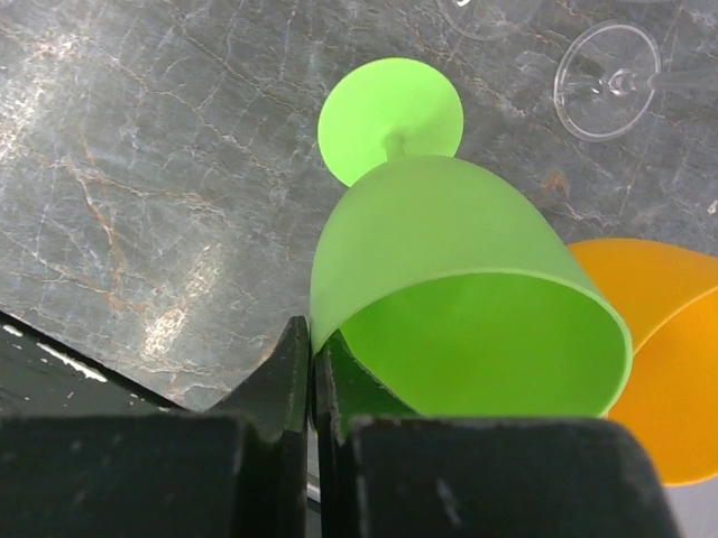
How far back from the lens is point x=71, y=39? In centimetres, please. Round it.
23 cm
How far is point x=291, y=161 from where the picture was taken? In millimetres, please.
277 mm
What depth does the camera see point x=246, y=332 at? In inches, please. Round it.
12 in
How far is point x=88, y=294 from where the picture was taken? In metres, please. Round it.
0.27 m
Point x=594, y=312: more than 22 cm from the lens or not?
no
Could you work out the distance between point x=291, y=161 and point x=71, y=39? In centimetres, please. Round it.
13 cm
